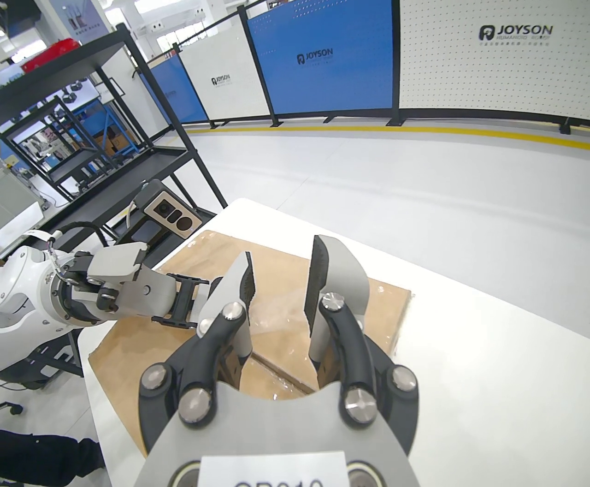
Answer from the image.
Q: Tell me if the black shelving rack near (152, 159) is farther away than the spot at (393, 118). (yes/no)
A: no
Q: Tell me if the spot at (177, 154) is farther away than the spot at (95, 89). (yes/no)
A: no
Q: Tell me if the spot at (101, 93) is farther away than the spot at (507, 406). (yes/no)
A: yes
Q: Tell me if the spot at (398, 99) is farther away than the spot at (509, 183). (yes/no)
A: yes
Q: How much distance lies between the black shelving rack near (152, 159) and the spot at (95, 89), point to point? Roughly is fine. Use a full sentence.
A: The segment joining the black shelving rack near (152, 159) and the spot at (95, 89) has a length of 11 feet.
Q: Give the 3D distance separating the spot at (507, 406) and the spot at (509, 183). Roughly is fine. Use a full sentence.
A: The straight-line distance between the spot at (507, 406) and the spot at (509, 183) is 5 feet.
